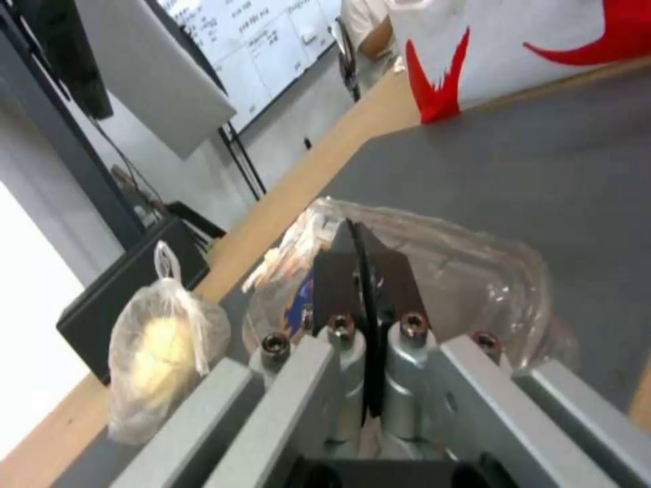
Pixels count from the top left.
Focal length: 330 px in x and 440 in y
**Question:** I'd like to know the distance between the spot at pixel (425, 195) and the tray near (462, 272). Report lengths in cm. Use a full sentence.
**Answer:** The 3D distance between the spot at pixel (425, 195) and the tray near (462, 272) comes to 9.5 cm.

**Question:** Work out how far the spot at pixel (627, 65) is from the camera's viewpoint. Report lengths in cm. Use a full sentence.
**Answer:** The distance between the camera and the spot at pixel (627, 65) comes out to 23.6 cm.

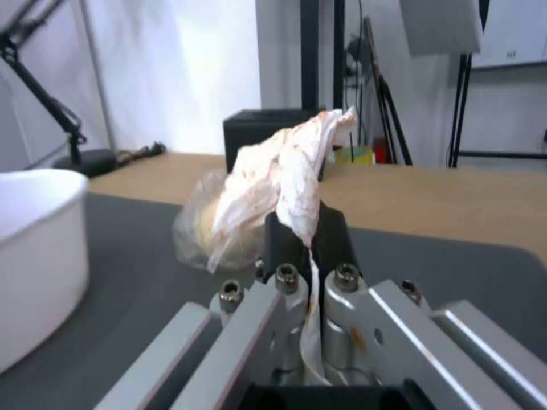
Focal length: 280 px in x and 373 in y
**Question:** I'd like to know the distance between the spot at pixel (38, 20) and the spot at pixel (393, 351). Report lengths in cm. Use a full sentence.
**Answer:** The 3D distance between the spot at pixel (38, 20) and the spot at pixel (393, 351) comes to 88.0 cm.

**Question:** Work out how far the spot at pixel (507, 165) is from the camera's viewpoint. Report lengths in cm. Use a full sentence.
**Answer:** The distance between the camera and the spot at pixel (507, 165) comes out to 234.9 cm.

